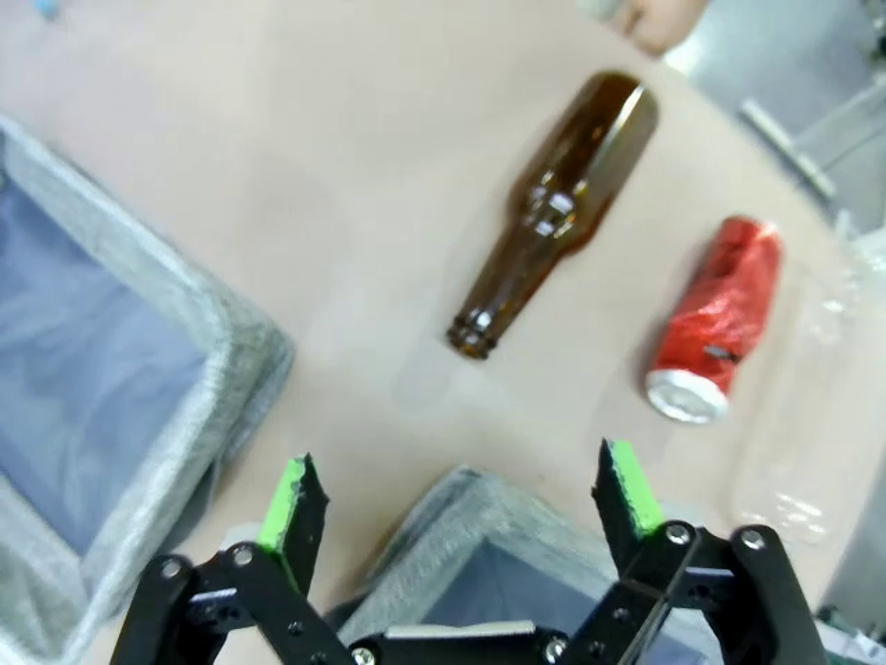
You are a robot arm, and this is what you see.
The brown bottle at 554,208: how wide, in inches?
1.8 inches

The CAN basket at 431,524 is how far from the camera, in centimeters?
24.7 centimeters

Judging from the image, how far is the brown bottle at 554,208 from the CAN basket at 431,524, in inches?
6.9 inches

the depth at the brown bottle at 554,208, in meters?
0.251 meters

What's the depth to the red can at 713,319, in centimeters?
25.9 centimeters

